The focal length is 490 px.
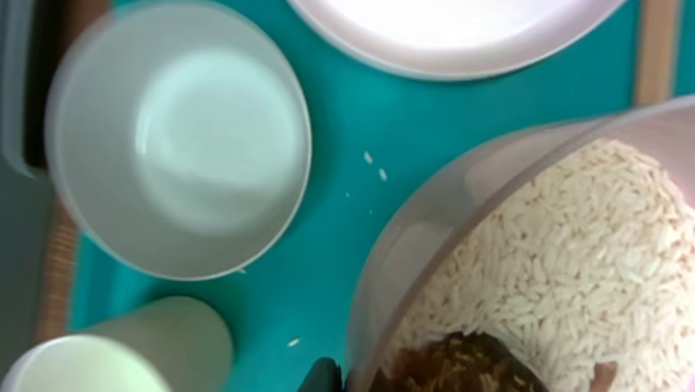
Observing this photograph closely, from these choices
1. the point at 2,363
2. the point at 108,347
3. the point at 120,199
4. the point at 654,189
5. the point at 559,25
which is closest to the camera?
the point at 654,189

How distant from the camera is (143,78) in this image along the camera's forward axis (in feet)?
0.819

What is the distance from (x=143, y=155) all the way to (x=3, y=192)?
0.069 m

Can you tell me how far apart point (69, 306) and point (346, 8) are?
231mm

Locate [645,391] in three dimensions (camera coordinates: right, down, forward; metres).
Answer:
(0.084, 0.055, 0.136)

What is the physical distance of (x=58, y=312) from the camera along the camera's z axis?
11.37 inches

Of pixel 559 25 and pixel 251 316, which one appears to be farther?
pixel 251 316

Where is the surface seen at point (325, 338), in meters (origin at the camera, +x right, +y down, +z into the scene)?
(-0.012, 0.077, 0.264)

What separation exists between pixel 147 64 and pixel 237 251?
104mm

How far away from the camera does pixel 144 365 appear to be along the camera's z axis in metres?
0.188

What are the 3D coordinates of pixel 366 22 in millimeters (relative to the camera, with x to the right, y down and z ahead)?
(9, -84, 240)

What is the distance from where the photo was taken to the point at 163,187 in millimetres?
263

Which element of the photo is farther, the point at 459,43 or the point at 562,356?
the point at 459,43

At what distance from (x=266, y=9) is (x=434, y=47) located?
0.086m

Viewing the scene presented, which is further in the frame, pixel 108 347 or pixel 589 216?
pixel 108 347

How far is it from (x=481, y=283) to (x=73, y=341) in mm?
159

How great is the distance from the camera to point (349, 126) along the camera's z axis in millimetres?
250

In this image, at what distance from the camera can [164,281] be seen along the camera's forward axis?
0.894 feet

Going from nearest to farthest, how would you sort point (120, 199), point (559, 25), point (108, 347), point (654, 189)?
point (654, 189)
point (108, 347)
point (559, 25)
point (120, 199)

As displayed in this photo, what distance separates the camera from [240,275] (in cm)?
26.7

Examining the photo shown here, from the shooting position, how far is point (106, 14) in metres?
0.261

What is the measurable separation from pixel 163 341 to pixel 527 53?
205mm

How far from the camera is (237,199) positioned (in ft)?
0.854
